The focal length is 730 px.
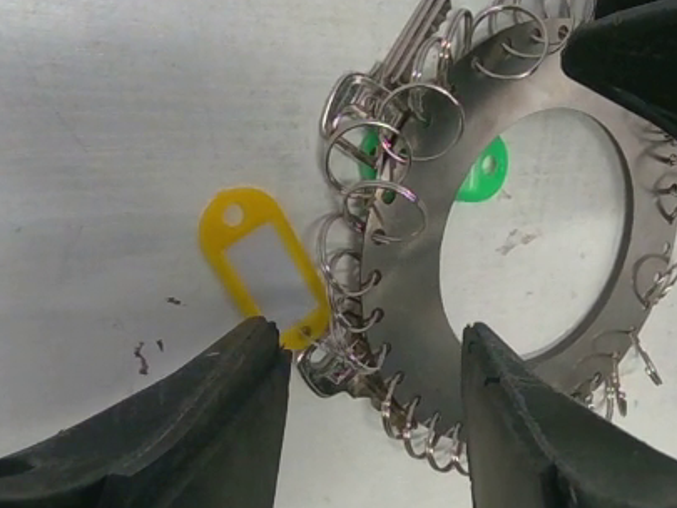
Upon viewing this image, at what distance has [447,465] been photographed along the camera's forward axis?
24.3cm

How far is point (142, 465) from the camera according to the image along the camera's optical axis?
0.249 feet

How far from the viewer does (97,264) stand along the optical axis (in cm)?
17.1

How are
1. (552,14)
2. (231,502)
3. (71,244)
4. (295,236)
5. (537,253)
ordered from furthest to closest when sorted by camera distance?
(537,253)
(552,14)
(295,236)
(71,244)
(231,502)

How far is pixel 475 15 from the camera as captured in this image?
20.1cm

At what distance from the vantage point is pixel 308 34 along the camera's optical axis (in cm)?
17.9

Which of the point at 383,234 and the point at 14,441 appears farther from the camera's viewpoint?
the point at 383,234

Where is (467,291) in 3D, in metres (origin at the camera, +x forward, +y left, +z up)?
(0.228, -0.041, -0.012)

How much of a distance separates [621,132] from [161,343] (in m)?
0.163

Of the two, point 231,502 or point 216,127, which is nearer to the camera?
point 231,502

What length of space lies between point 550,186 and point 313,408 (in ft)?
0.341

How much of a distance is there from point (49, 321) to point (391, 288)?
3.60 inches

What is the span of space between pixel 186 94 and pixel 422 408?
0.122 metres

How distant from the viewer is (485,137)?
21.3 cm

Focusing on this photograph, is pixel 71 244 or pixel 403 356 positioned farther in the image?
pixel 403 356

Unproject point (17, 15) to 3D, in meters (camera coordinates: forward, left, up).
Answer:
(0.150, 0.064, 0.048)

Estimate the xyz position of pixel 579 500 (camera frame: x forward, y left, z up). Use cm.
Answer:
(5.7, -2.0, -2.0)

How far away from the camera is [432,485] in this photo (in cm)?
24.3

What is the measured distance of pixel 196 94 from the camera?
17.1cm

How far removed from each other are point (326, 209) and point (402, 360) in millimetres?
56

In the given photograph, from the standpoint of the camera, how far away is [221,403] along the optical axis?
0.099 m

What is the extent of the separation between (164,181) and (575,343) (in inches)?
6.26

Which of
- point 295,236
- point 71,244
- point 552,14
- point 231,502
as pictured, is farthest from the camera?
point 552,14
